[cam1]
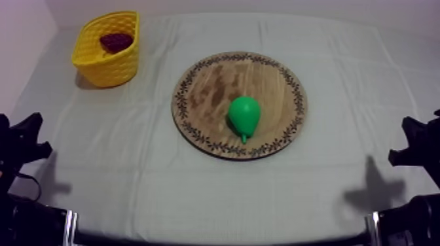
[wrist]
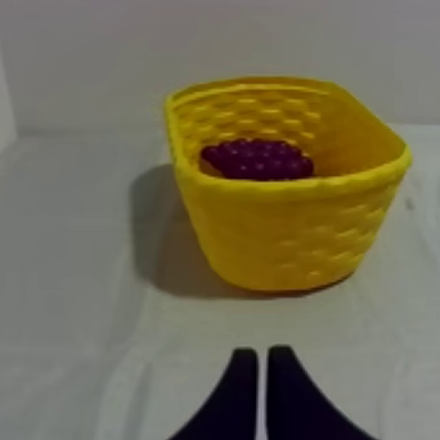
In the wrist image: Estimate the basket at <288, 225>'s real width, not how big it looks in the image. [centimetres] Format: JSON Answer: {"value_cm": 17.7}
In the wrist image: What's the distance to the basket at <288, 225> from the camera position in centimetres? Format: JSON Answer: {"value_cm": 36.2}
